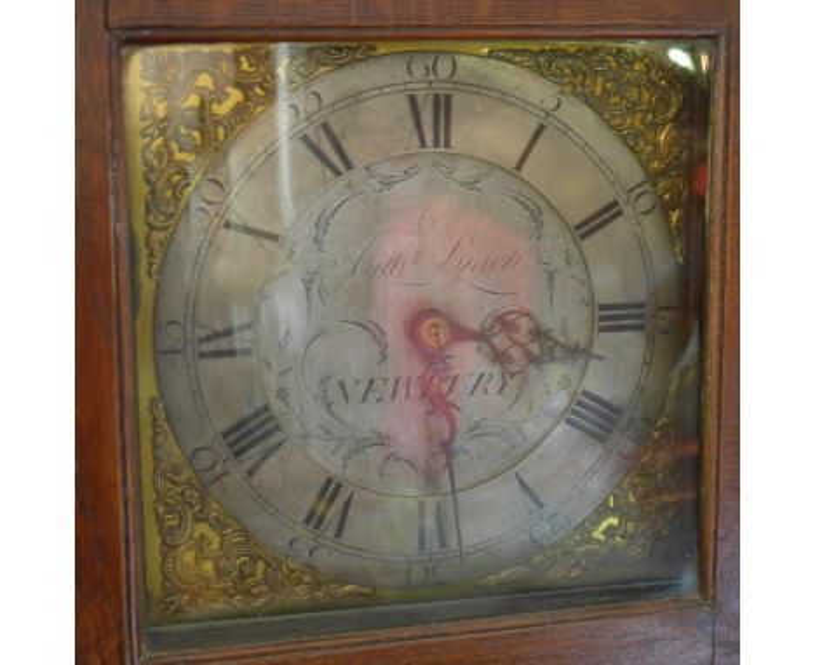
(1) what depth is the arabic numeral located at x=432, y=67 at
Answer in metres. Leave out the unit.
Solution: 0.931
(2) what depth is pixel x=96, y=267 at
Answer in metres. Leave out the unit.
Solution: 0.893
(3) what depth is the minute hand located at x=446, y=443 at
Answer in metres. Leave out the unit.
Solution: 0.956
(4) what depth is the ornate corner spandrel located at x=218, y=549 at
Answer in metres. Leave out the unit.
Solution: 0.933
